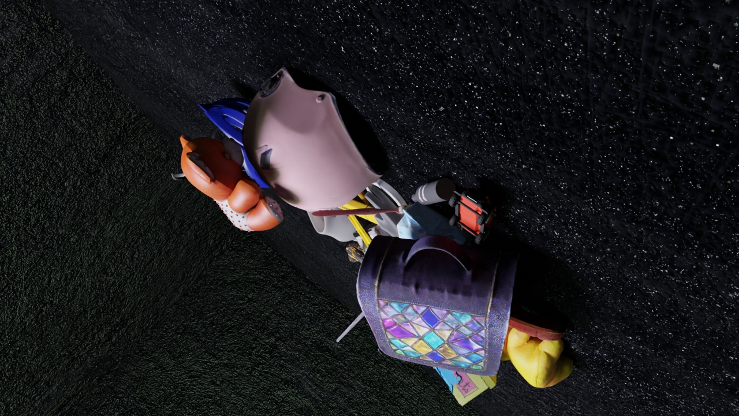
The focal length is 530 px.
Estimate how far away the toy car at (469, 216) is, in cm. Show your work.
Endpoints: (475, 190), (475, 243)
Actual size ≈ 6.6 cm
Size in the image = 243 - 190 = 53 px
Distance = focal length × actual size / size in the image = 530 × 6.6 / 53 = 66.0 cm
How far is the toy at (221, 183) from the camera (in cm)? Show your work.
Endpoints: (180, 138), (283, 220)
Actual size ≈ 20.1 cm
Size in the image = √((283 - 180)² + (220 - 138)²) = 132 px
Distance = focal length × actual size / size in the image = 530 × 20.1 / 132 = 80.7 cm
